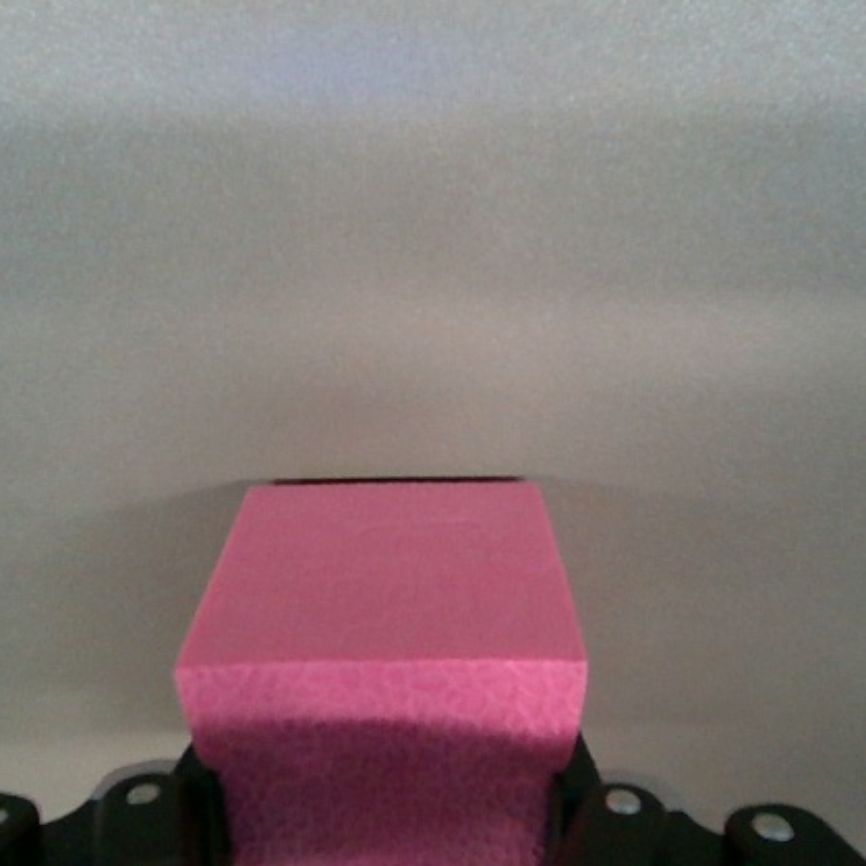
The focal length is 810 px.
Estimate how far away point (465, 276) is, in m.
0.151
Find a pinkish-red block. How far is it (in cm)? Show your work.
Pixel: (380, 676)
Edges: (183, 707), (581, 707)
Span in the image = 581 − 183 = 398 px
Physical span ≈ 5.8 cm
Depth = focal length × physical span / span in the image = 810 × 5.8 / 398 = 11.8 cm
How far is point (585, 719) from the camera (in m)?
0.198
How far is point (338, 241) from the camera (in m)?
0.148
